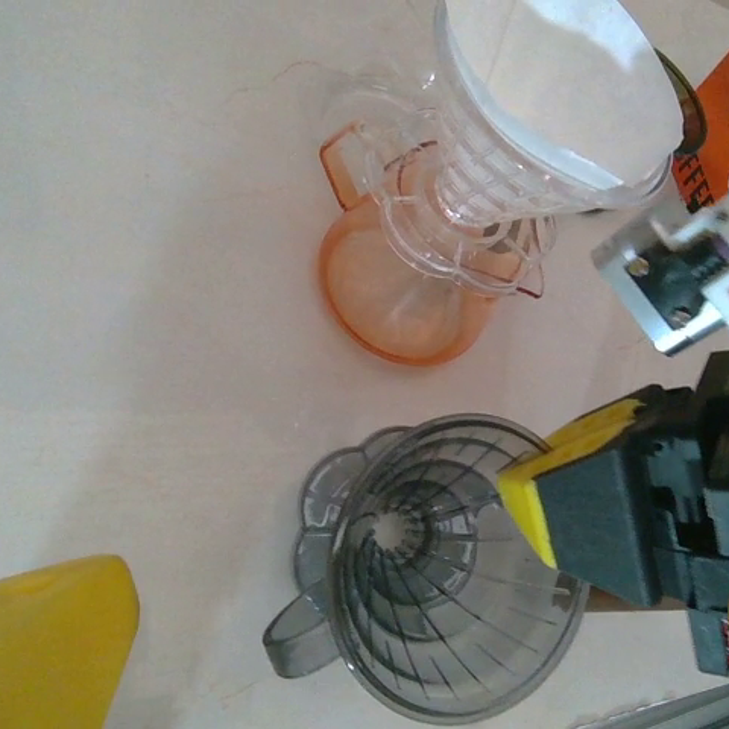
**The grey dripper at pixel [424, 608] is the target. How far do I shift sideways and vertically to align? Round it. Answer in a sentence.**
For the TCP to aim directly at the grey dripper at pixel [424, 608], the required in-plane correction is 0.00 m to the left and 0.12 m down.

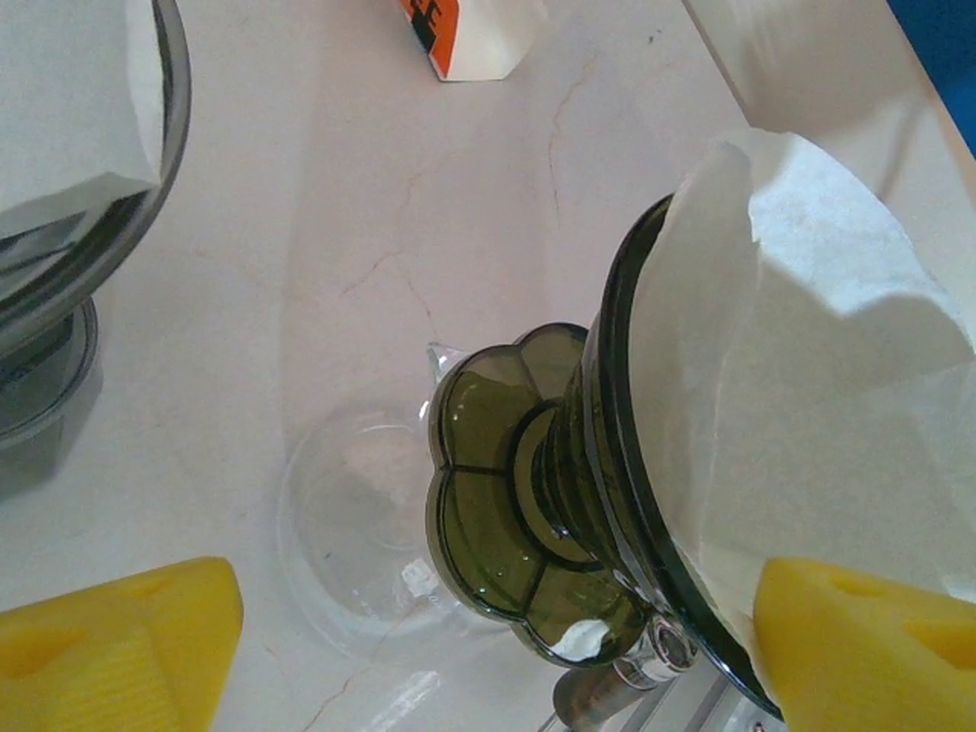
**The white coffee filter at pixel [810, 414] is the target. How far do I shift sideways and vertically to align? Round it. Answer in a sentence.**
For the TCP to aim directly at the white coffee filter at pixel [810, 414], the required in-plane correction is 0.07 m to the right and 0.00 m up.

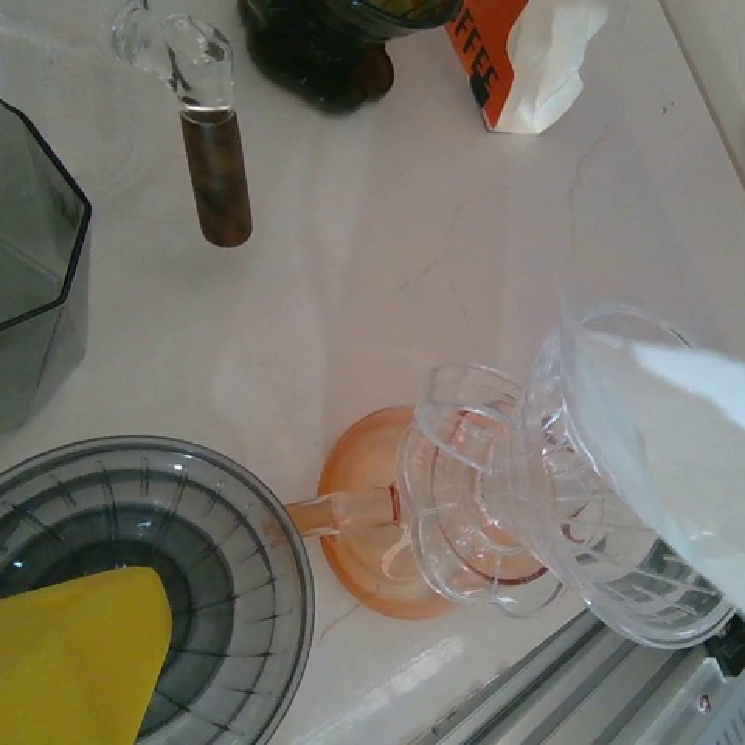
**The orange filter box at pixel [523, 55] is the target. How far do I shift sideways and vertically to align? Round it. Answer in a sentence.**
For the TCP to aim directly at the orange filter box at pixel [523, 55], the required in-plane correction is 0.04 m to the right and 0.09 m up.

